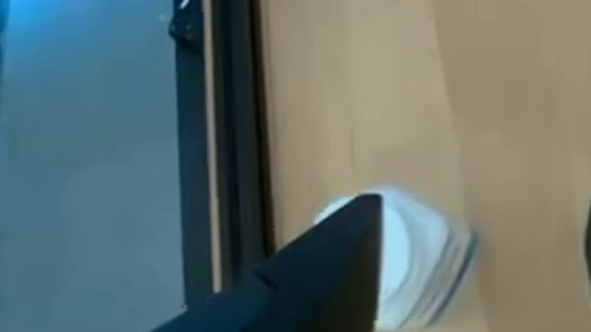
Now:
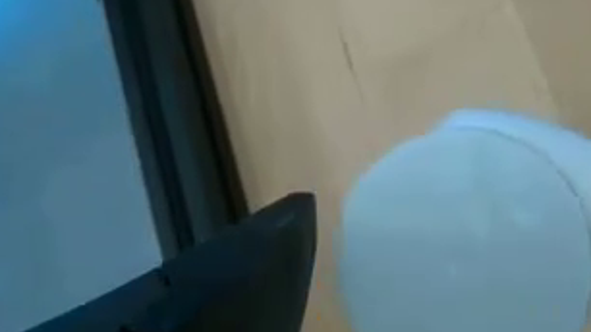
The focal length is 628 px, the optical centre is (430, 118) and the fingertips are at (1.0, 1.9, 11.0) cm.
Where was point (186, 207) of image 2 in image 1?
[239, 227]
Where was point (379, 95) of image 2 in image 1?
[366, 172]
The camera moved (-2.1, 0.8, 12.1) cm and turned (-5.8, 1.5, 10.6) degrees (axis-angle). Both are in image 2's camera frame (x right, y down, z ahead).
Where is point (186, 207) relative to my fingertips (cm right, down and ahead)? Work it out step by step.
Match in image 1: (239, 227)
Lens distortion: small
With the camera's turn undone = (239, 227) rotated by (5.8, -1.5, -10.6) degrees = (241, 198)
Disparity in x = 241 - 186 = 55 px
Pixels from centre = 241 - 430 = -189 px
Depth = (focal length · move right - pixels from centre · move ahead) / disparity = (628 · (-2.1) - (-189) · 12.1) / 55 = (-1318.8 - (-2286.9)) / 55 = 968.1 / 55 = 17.6 cm
Right of the camera = (x - centre x) · depth / focal length = (186 - 430) · 17.6 / 628 = -6.8 cm
Down from the camera = (y - centre y) · depth / focal length = (207 - 118) · 17.6 / 628 = 2.5 cm
From the fingertips = (right, down, depth) - fingertips = (-6.8, 2.5, 17.6) - (1.0, 1.9, 11.0) = (-7.8, 0.6, 6.6) cm
Between the fingers? no
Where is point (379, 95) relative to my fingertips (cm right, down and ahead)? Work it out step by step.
Match in image 1: (366, 172)
Lens distortion: small
With the camera's turn undone = (366, 172) rotated by (5.8, -1.5, -10.6) degrees = (355, 121)
Disparity in y = 121 - 95 = 26 px
Pixels from centre = 121 - 118 = 3 px
Depth = (focal length · move down - pixels from centre · move ahead) / disparity = (628 · 0.8 - 3 · 12.1) / 26 = (502.4 - 36.3) / 26 = 466.1 / 26 = 17.9 cm
Right of the camera = (x - centre x) · depth / focal length = (379 - 430) · 17.9 / 628 = -1.5 cm
Down from the camera = (y - centre y) · depth / focal length = (95 - 118) · 17.9 / 628 = -0.7 cm
From the fingertips = (right, down, depth) - fingertips = (-1.5, -0.7, 17.9) - (1.0, 1.9, 11.0) = (-2.5, -2.6, 6.9) cm
Between the fingers? no
